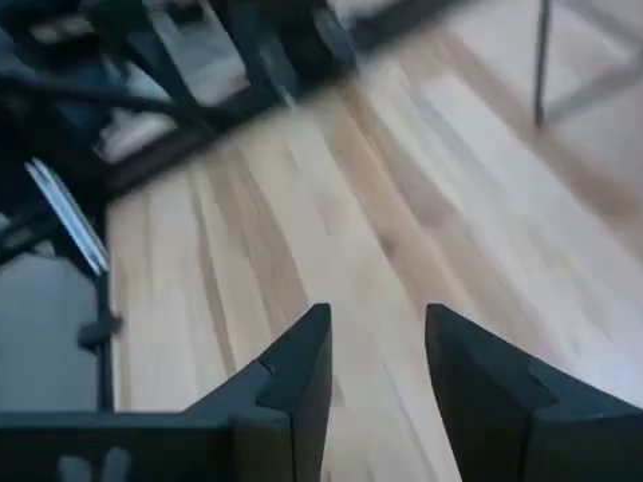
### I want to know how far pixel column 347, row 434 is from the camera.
35.0 centimeters

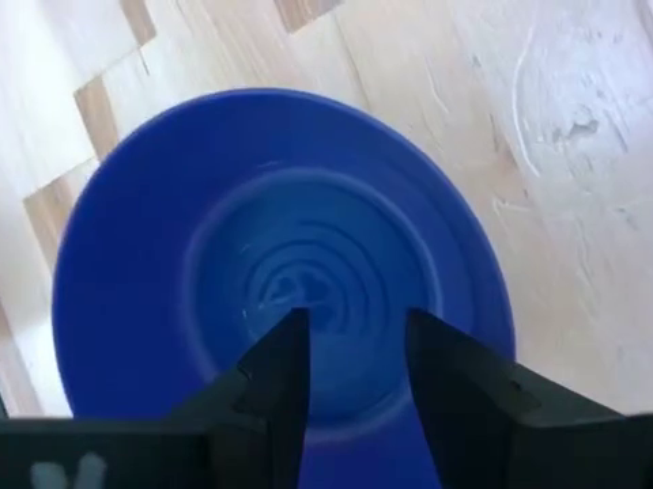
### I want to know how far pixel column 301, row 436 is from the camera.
8.8 centimeters

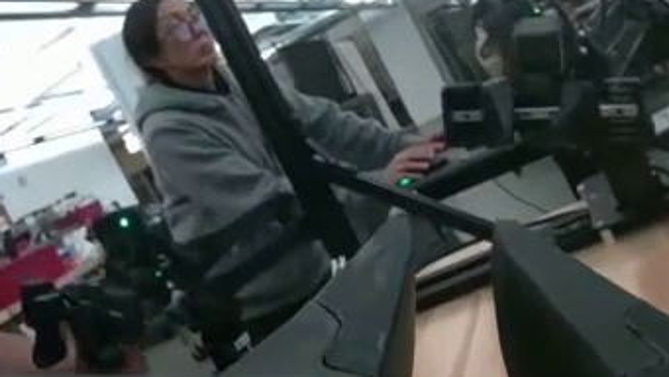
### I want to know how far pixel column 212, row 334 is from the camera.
94.7 centimeters

